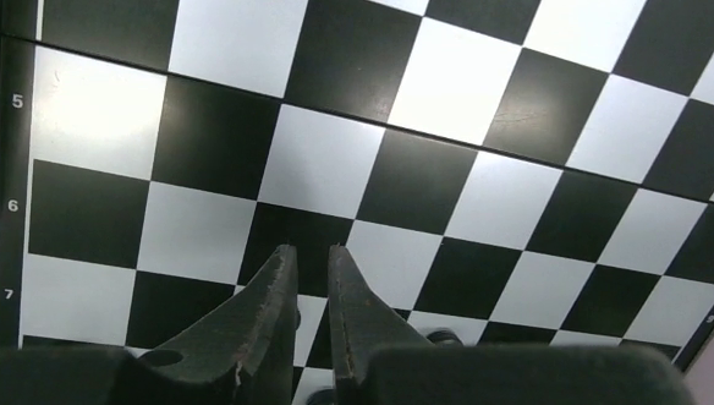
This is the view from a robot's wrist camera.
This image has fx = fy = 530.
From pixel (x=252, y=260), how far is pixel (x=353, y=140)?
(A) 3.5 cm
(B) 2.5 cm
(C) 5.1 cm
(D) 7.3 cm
(C) 5.1 cm
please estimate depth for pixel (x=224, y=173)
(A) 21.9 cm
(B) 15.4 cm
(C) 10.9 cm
(B) 15.4 cm
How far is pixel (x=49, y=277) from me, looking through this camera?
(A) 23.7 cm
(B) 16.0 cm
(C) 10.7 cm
(B) 16.0 cm
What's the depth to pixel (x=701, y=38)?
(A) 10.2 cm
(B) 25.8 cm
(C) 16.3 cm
(C) 16.3 cm
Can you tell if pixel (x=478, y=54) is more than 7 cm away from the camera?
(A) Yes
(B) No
(A) Yes
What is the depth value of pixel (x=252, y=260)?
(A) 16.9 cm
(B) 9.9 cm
(A) 16.9 cm
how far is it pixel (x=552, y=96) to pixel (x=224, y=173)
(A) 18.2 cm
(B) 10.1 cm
(B) 10.1 cm
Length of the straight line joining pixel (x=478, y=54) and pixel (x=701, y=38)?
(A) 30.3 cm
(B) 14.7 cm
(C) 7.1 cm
(C) 7.1 cm
